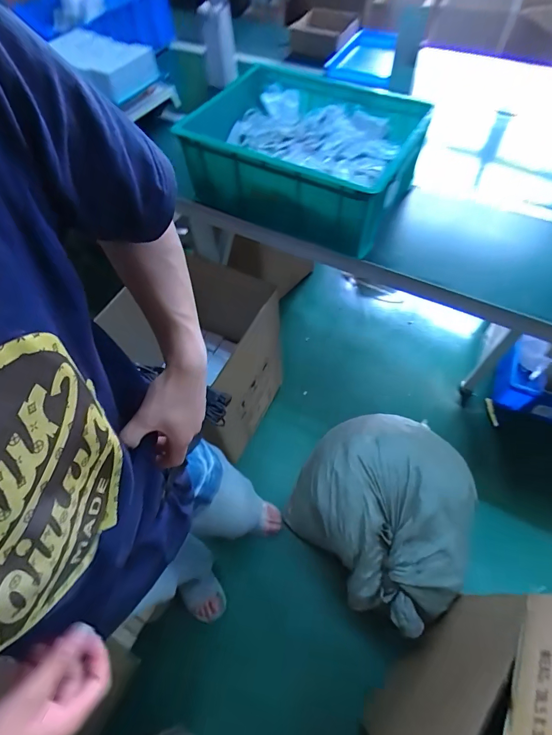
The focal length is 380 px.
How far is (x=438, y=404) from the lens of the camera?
152.7 centimetres

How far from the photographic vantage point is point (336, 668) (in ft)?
3.731

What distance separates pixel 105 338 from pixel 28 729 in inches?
13.12

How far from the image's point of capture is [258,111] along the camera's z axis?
100.7 cm

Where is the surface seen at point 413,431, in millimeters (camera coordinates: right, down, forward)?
(390, 182, 1064)

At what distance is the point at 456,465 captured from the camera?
102.7 cm

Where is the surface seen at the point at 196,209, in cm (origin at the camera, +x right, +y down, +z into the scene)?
(-21.8, -43.5, 103.4)

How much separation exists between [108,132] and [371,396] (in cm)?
148.4

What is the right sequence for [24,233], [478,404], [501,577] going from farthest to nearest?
[478,404]
[501,577]
[24,233]

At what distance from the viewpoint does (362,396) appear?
5.308 feet

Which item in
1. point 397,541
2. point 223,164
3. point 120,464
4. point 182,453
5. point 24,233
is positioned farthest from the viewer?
point 397,541

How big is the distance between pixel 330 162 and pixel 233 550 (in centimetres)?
122.8

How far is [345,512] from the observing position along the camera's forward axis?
991 mm

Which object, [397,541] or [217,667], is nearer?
[397,541]

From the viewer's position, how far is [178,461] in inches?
17.30

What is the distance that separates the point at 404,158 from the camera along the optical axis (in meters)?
0.799

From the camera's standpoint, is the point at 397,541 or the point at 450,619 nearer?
the point at 397,541

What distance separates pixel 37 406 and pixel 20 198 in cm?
12.0

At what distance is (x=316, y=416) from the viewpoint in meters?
1.531

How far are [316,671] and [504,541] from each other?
75.3cm

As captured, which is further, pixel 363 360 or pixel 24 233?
pixel 363 360

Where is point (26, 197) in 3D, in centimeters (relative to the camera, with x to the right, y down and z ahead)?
(-14.0, -9.6, 21.1)

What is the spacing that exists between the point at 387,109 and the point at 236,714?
1.679m
